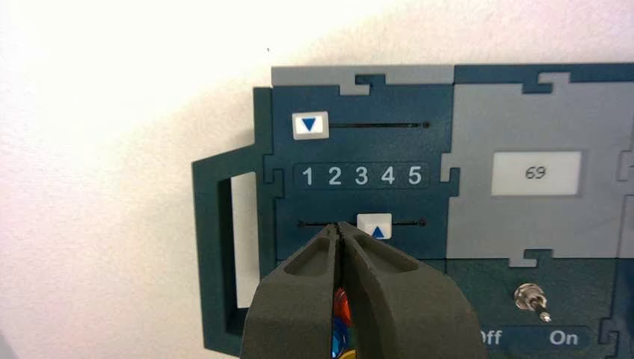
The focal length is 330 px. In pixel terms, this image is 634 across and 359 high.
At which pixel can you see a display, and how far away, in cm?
(534, 173), 18.1 cm

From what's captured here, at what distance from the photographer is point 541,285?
18.9 cm

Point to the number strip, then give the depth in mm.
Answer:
(362, 176), 183 mm

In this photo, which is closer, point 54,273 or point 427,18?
point 427,18

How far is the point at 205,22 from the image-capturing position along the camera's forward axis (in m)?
0.258

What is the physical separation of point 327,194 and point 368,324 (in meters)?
0.092

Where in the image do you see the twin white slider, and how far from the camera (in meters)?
(310, 126), 0.165 meters

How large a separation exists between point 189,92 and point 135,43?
2.27 inches

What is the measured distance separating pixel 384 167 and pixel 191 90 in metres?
0.177

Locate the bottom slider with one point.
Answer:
(375,226)

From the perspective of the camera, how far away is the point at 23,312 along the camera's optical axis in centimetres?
29.7

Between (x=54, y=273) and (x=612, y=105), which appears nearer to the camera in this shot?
(x=612, y=105)

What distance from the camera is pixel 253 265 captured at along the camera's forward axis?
283 millimetres

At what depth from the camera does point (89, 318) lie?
296 millimetres

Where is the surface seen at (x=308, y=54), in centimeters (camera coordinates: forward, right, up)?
(25.9, -0.6, 10.3)

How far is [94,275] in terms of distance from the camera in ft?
0.952

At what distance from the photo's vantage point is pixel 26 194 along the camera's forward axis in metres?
0.281

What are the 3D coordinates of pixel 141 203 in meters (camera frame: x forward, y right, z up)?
(0.280, -0.152, -0.019)

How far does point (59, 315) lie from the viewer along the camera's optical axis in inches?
11.68

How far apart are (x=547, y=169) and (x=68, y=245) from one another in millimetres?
373

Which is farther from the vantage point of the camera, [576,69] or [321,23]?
[321,23]
